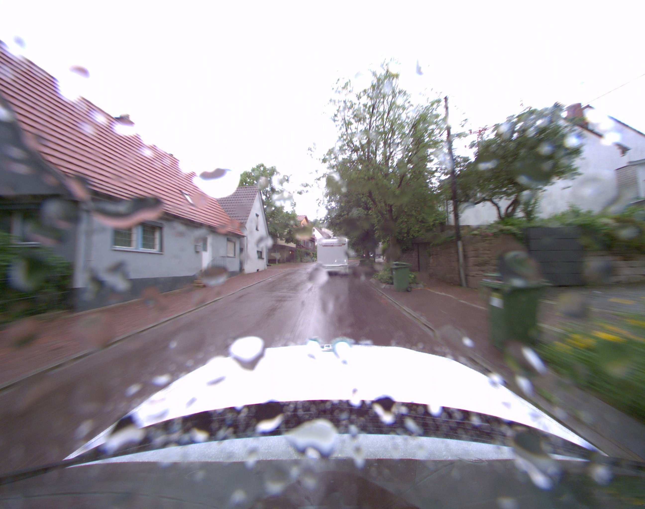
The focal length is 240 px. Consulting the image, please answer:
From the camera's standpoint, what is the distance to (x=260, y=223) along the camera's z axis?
70.3 feet

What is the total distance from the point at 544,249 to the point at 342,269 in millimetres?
10677

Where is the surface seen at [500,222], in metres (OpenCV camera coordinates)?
(7.67, -1.36, 10.69)

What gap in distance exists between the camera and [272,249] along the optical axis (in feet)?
129

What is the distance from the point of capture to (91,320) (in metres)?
5.76

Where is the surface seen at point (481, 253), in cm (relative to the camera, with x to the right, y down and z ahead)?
(613, 4, 956)

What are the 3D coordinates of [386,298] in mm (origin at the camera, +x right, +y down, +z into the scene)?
(2006, 1517, 8122)

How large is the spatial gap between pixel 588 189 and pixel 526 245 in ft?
33.4

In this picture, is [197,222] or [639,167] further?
[639,167]

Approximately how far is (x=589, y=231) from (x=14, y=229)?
61.5 ft

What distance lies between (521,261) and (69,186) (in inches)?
584

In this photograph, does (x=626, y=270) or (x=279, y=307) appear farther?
(x=626, y=270)

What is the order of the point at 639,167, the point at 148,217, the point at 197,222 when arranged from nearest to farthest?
the point at 148,217, the point at 197,222, the point at 639,167

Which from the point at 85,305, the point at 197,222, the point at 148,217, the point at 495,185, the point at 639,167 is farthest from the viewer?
the point at 639,167

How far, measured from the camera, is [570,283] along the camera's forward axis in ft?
29.6

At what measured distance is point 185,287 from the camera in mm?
10694

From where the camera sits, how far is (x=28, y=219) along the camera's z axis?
270 inches

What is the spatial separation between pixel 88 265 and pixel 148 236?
7.99 feet

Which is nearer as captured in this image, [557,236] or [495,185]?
[557,236]

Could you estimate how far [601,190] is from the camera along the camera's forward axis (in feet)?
47.6

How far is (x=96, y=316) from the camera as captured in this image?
6187 millimetres

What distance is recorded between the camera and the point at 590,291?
721cm

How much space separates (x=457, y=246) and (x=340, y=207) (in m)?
12.0
